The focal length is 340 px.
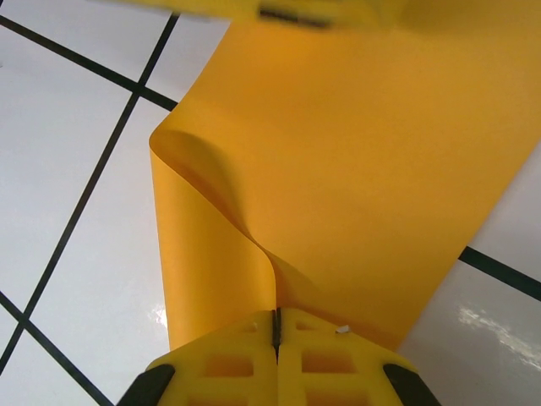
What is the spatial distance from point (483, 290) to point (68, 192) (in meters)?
0.142

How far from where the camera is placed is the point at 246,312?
98 mm

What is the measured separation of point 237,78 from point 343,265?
69mm

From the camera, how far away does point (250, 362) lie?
69 millimetres

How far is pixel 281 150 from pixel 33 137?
0.111 meters

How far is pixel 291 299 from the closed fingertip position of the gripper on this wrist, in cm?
0.9

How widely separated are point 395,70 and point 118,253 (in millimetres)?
108

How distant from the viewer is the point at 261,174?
4.04 inches

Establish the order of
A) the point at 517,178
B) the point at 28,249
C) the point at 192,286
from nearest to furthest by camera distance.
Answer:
the point at 517,178
the point at 192,286
the point at 28,249

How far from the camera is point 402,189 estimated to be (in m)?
0.090

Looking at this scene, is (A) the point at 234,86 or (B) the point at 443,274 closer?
(B) the point at 443,274

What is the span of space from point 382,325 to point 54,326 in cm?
11.7

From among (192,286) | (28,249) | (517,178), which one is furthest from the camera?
(28,249)

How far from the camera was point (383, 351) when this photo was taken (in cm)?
6.7

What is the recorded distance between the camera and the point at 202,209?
0.342ft

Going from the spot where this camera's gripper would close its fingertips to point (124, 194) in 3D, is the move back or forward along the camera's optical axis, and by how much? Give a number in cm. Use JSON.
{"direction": "forward", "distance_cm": 2.7}

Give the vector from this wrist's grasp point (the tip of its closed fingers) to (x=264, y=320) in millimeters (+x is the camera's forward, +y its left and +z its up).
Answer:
(-10, 4, 6)

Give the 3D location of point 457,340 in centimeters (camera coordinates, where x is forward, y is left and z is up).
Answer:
(8.2, -4.6, -3.3)

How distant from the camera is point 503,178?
8.2 centimetres

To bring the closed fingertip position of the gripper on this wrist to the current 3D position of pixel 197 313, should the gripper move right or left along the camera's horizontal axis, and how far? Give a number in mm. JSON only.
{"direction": "left", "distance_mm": 24}

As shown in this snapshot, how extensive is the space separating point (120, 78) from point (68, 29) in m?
0.040

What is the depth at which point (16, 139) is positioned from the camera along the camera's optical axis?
0.467 feet

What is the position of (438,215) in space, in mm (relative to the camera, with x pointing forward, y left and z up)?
(86, -44, -2)

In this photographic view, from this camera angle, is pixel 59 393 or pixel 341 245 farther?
pixel 59 393

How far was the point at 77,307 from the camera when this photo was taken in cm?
12.2

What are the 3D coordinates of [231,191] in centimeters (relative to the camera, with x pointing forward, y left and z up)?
(10.5, 1.2, 0.5)

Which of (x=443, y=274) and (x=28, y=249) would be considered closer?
(x=443, y=274)
